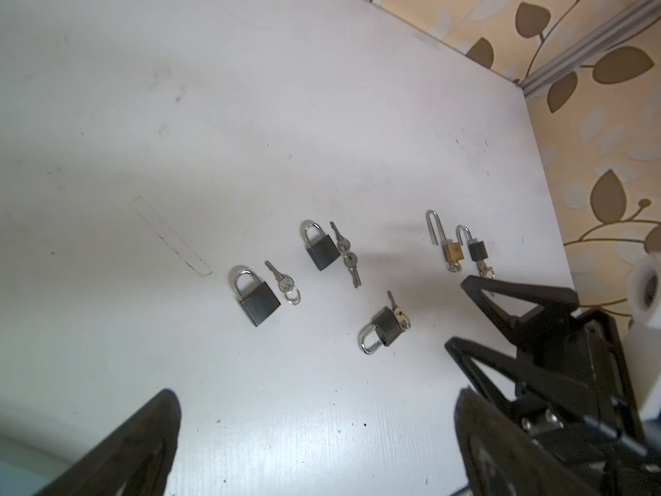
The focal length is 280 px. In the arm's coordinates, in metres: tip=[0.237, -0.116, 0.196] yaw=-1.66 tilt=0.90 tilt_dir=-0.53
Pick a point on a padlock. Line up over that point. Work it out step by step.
Padlock: pixel (384, 335)
Where the gripper would land: (217, 370)
Offset right in the image ~ 0.183 m
Offset up in the image ~ 0.030 m
Image right, in the arm's axes = (cos(yaw), sin(yaw)) = (cos(-1.66), sin(-1.66)) = (-0.089, -0.996)
Image up, in the arm's axes = (-sin(yaw), cos(yaw)) = (0.996, -0.089)
Move = offset right * image right + offset up * image up = 0.183 * (-0.089, -0.996) + 0.030 * (0.996, -0.089) = (0.014, -0.185) m
Target = tip + move = (0.237, -0.116) + (0.014, -0.185) = (0.251, -0.301) m
Length of the move = sqrt(0.014**2 + (-0.185)**2) = 0.186 m
Lined up already (within 0.02 m)? 0.186 >= 0.02, so no
